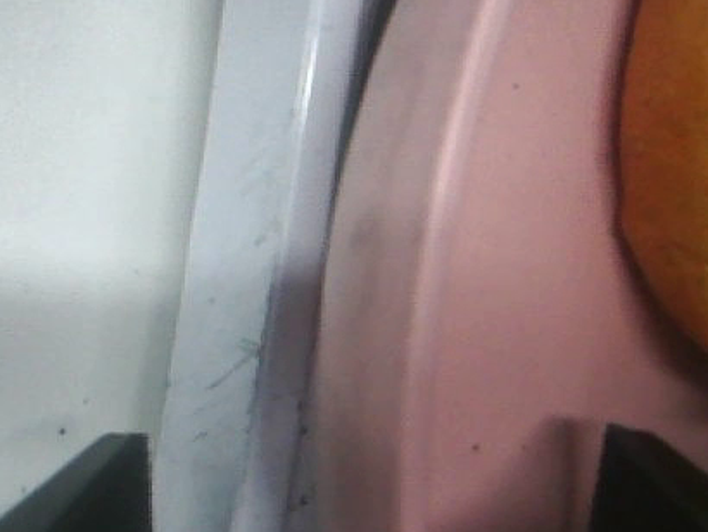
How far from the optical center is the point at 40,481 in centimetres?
16.1

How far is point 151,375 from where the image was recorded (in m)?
0.17

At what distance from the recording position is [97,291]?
0.536ft

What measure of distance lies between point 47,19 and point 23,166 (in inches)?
1.02

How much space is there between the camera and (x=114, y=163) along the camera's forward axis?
0.533 feet

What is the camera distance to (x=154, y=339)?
171 millimetres

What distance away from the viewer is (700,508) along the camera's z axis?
92mm

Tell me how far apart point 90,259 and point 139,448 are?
0.06 metres

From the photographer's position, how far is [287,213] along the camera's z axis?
0.416 ft

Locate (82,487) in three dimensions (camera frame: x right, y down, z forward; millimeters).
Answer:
(-30, 25, 97)

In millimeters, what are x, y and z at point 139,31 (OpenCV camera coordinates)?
(-40, -44, 163)

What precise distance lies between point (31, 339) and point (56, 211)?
0.02 metres

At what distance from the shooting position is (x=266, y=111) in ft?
0.43

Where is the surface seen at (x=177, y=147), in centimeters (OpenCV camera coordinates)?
(-3.5, -2.3, 16.9)

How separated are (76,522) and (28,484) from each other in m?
0.08

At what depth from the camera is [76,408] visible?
164mm

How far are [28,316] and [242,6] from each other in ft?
0.22
